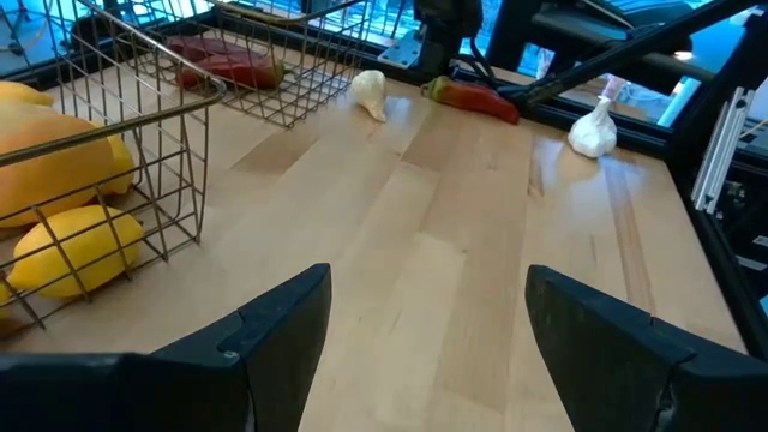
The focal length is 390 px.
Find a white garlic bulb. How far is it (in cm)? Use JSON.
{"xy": [369, 83], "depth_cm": 48.7}
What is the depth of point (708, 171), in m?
0.47
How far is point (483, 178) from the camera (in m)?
0.44
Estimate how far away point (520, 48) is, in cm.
84.1
